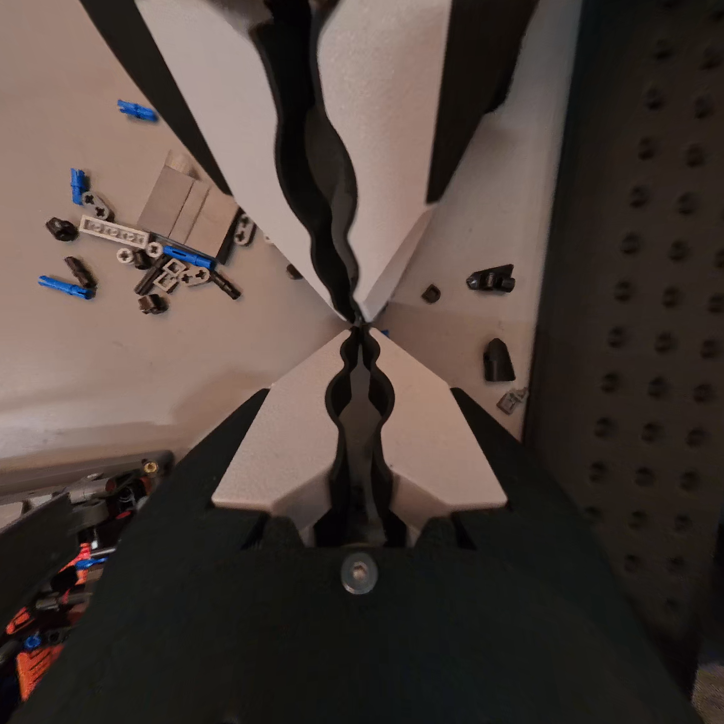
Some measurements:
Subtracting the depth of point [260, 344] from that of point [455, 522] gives -98 mm.
